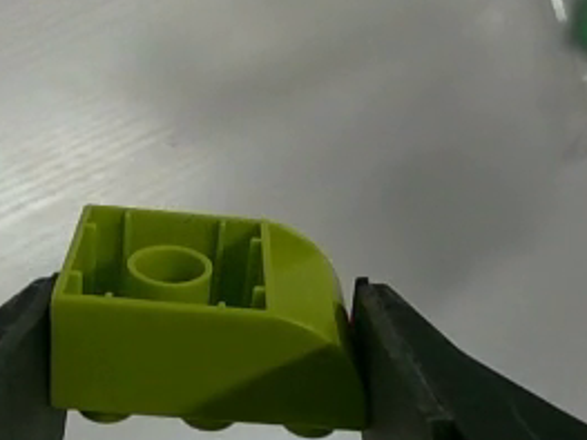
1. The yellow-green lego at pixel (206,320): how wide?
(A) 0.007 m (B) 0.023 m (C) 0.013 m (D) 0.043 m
(D)
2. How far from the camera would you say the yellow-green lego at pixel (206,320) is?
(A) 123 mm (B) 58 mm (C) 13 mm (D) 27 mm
(A)
